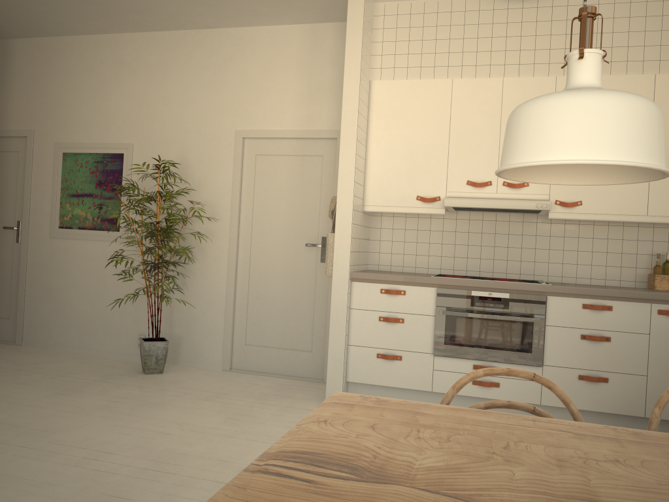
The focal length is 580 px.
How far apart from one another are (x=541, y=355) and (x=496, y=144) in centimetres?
145

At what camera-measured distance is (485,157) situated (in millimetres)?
4012

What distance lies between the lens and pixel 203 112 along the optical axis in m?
4.97

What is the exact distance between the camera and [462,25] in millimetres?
4075

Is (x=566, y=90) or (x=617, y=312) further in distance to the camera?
(x=617, y=312)

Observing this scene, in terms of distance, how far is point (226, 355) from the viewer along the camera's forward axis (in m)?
4.87

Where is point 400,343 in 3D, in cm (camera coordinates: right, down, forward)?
(45, 66, 393)

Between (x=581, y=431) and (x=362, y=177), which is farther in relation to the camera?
(x=362, y=177)

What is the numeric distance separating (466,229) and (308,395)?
171 cm

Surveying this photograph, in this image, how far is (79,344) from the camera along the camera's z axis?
17.3 ft

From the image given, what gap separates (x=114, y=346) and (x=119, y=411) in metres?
1.69

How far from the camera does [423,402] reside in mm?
1320

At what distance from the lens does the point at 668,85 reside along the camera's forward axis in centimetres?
371

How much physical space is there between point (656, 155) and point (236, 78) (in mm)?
4527

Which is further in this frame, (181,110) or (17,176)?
(17,176)

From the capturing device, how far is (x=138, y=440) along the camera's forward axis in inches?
122

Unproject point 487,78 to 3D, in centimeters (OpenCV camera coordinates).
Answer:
(106, -116, 401)

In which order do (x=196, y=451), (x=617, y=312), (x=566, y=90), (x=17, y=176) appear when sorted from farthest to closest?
(x=17, y=176) → (x=617, y=312) → (x=196, y=451) → (x=566, y=90)

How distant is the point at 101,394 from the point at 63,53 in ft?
10.7

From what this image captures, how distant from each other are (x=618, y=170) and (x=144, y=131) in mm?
4812

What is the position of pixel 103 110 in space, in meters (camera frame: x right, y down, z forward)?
(-2.09, -1.23, 5.24)

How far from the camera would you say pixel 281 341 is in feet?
15.7

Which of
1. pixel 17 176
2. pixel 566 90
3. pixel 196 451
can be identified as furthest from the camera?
pixel 17 176
